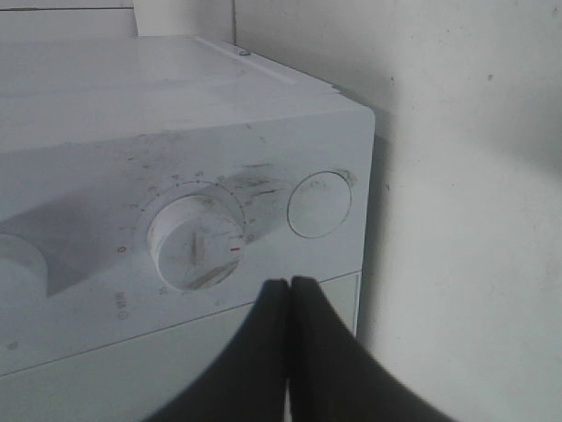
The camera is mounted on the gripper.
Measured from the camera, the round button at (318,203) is 0.23 metres away.
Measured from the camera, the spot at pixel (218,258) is 0.20 metres away.
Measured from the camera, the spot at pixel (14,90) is 0.24 metres away.
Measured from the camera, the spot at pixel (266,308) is 0.10 metres away.
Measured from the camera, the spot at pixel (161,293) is 0.21 metres away.
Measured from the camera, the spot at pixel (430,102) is 0.21 metres away.
